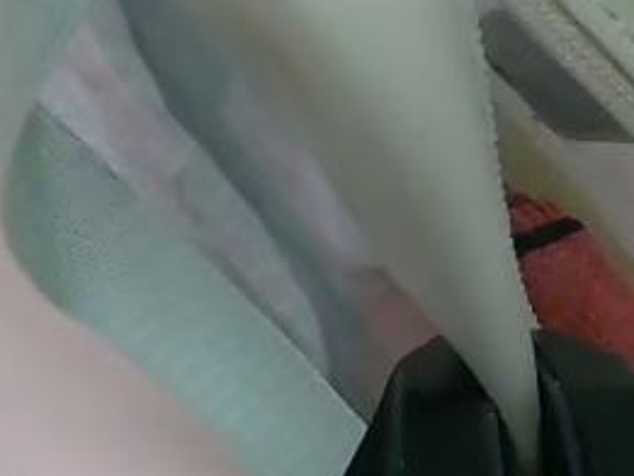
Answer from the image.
Q1. Is the gap between the camera and the surface at (470, 353) smaller than 10 cm? Write 1 for yes and 0 for no.
A1. 1

Q2. Distance of the surface at (593, 472) from the lens? Answer in cm. Roughly is fine.
A2. 7 cm.

Q3. what is distance of the surface at (402, 406) to the camera
Answer in cm. Roughly is fine.
A3. 7 cm.

Q4. So is the surface at (484, 302) further from the camera than 6 cm, would you say? Write 1 for yes and 0 for no.
A4. 1

Q5. Estimate the distance that separates the surface at (402, 406) and the surface at (484, 302). Answer in cm. Roughly is fine.
A5. 1 cm.

